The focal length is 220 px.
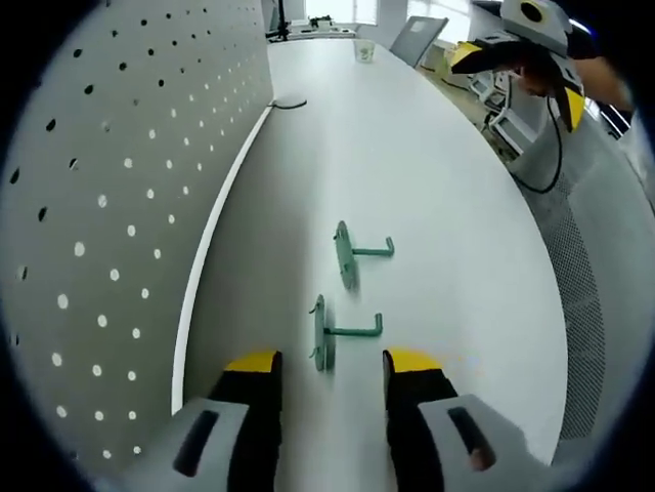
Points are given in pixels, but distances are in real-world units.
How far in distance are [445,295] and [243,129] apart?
261mm

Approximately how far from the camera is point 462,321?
5.10 inches

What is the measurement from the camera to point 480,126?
1756mm

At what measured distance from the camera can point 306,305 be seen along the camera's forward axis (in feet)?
0.455

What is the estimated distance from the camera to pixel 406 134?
0.787 ft

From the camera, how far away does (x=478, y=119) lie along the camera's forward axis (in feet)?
6.144

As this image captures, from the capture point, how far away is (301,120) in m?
0.257

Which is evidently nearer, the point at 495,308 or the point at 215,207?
the point at 495,308

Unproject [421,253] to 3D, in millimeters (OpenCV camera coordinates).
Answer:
(69, 2, 156)

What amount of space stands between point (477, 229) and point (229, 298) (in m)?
0.218

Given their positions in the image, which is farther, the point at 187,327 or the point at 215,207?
the point at 215,207

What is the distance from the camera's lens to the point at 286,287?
0.475ft

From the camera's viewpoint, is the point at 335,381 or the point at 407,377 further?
the point at 335,381

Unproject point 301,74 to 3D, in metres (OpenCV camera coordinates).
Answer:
(-0.071, -0.428, 0.394)

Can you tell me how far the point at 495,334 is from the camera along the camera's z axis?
12.1 centimetres

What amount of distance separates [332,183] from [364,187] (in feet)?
0.098

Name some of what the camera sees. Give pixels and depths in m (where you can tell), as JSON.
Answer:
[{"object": "white table", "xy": [440, 185], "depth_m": 0.194}, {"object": "pegboard", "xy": [113, 154]}]

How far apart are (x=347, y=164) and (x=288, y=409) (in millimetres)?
214
